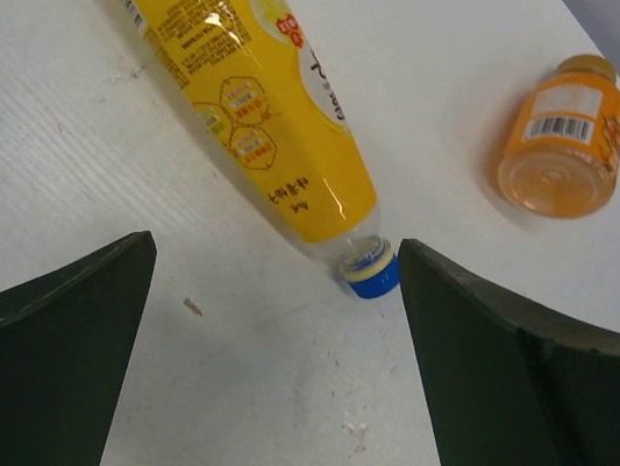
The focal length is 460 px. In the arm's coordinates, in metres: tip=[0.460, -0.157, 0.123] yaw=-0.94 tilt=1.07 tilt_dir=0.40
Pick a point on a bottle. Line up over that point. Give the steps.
Bottle: at (558, 169)
Going straight down, the gripper lands at: (208, 247)
Error right in the image ≈ 0.187 m
Error up in the image ≈ 0.046 m
Image right, in the arm's axes = (cos(yaw), sin(yaw)) = (cos(-0.94), sin(-0.94)) = (0.590, -0.808)
Image up, in the arm's axes = (-sin(yaw), cos(yaw)) = (0.808, 0.590)
Move = error right × image right + error up × image up = 0.187 × (0.590, -0.808) + 0.046 × (0.808, 0.590) = (0.147, -0.124) m
New position = tip + move = (0.460, -0.157) + (0.147, -0.124) = (0.607, -0.281) m
Length of the move = √(0.147² + (-0.124)²) = 0.192 m
Already lined up (within 0.02 m)? 0.192 ≥ 0.02, so no
